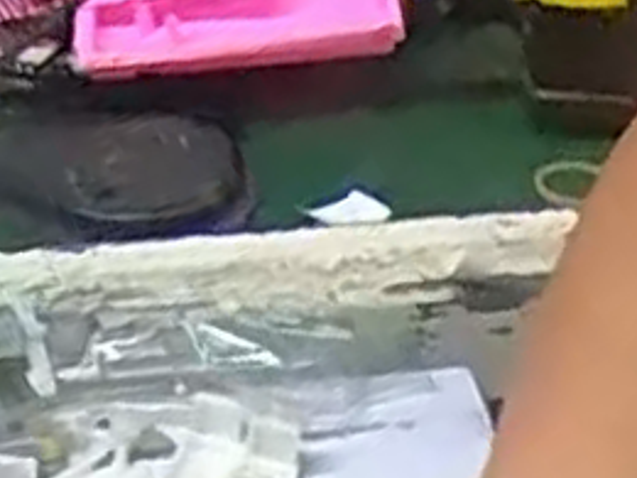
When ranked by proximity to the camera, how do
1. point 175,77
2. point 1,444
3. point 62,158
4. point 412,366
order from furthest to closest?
1. point 175,77
2. point 62,158
3. point 412,366
4. point 1,444

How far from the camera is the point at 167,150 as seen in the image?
0.587 metres

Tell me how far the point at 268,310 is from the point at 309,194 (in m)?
0.082

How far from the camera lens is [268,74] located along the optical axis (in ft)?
2.058

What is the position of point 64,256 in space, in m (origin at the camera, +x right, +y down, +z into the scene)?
(-0.083, 0.005, 0.524)

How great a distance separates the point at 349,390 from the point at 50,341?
92 millimetres

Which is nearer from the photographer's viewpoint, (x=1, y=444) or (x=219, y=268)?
(x=1, y=444)

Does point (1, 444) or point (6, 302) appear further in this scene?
point (6, 302)

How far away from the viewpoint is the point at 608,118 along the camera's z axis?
628 mm

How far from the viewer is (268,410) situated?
47.2 centimetres

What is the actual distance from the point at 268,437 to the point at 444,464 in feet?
0.169

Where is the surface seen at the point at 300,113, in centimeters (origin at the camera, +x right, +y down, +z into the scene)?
(-0.7, -4.9, 62.1)

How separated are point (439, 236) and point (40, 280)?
133mm

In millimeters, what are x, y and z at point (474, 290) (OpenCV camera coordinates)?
(50, 17, 513)

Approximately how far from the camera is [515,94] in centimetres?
64.5

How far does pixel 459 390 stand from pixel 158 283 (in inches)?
4.07

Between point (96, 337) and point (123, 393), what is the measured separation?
2.1 centimetres

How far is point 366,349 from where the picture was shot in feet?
1.629

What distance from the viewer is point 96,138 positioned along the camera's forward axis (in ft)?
1.897

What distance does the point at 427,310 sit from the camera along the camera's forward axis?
50.8cm

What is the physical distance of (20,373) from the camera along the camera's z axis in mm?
475

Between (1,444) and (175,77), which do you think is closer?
(1,444)

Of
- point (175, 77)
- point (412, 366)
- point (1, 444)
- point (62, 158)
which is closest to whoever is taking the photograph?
point (1, 444)
